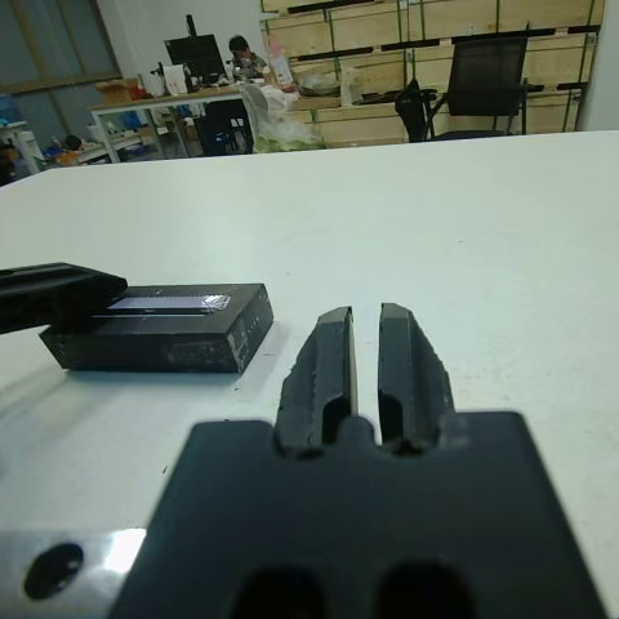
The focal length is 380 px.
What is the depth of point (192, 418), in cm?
18.8
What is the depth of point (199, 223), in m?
0.422
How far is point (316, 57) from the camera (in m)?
2.478
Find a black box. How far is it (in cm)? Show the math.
Pixel: (208, 328)
Endpoints: (49, 328), (268, 328)
Apparent size = 268 - 49 = 219 px
True size ≈ 12.3 cm
Distance from the camera = focal length · true size / apparent size = 380 · 12.3 / 219 = 21.3 cm
